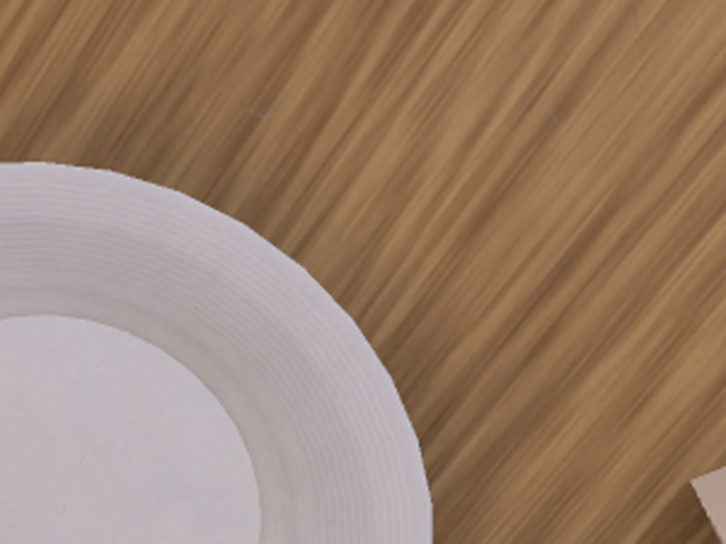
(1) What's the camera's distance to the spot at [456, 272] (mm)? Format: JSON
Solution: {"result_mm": 258}
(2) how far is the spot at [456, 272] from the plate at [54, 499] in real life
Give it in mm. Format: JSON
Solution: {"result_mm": 87}
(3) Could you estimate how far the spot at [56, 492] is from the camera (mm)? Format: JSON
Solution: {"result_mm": 265}
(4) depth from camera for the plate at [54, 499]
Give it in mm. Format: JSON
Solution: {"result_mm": 266}
